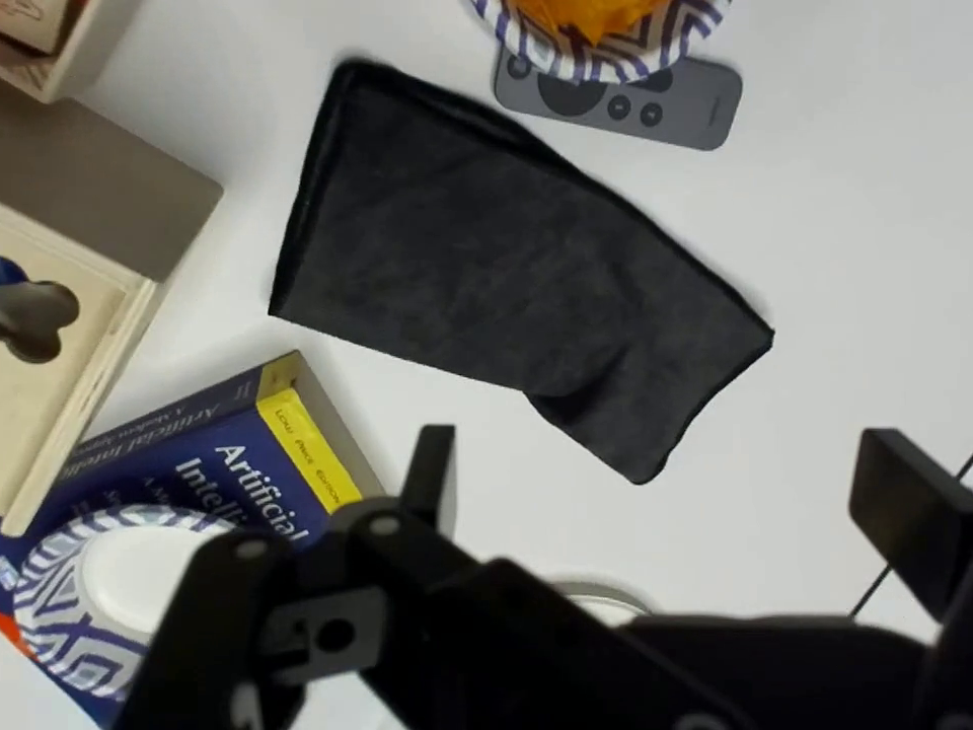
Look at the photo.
I'm trying to figure out the layout here. Is the grey remote on the left or the right of the black napkin at x=471, y=262 in the photo?
Right.
To get the grey remote onto the black napkin at x=471, y=262, is the required image direction down or up?
Down.
Is the width of the black napkin at x=471, y=262 over 0.2 metres?
No.
